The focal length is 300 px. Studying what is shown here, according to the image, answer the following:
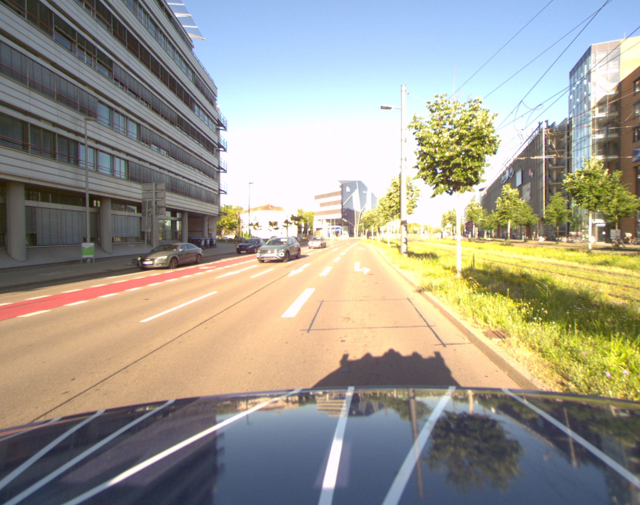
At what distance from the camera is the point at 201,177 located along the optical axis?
36634mm

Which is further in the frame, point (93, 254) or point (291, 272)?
point (93, 254)

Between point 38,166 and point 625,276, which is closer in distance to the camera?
point 625,276

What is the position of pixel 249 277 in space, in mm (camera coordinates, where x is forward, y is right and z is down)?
(13071, -2847, 1023)

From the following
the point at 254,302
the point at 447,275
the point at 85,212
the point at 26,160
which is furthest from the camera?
the point at 85,212

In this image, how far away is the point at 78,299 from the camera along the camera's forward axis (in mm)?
9914

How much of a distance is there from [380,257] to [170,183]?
2172 centimetres

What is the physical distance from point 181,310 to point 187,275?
7.91 m

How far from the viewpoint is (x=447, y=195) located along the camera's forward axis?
8408mm

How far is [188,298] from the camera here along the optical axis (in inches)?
356

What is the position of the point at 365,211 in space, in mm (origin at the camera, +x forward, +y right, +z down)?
(64632, 10523, -9168)

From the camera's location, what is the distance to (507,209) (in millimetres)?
28711

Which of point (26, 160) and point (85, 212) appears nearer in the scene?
point (26, 160)

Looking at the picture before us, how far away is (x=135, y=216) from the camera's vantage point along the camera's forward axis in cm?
2647

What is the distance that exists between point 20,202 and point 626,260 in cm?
3154

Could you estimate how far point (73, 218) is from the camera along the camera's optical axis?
20.4 metres

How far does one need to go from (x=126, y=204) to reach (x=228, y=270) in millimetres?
14824

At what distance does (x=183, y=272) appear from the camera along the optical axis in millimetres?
15966

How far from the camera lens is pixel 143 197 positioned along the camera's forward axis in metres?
21.7

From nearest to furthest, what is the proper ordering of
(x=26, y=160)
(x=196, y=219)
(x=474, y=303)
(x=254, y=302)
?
(x=474, y=303) < (x=254, y=302) < (x=26, y=160) < (x=196, y=219)

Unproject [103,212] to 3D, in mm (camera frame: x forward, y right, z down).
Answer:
(22206, -14551, -2780)

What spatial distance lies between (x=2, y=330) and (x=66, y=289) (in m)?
6.10

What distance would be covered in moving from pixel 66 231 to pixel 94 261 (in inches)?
98.2
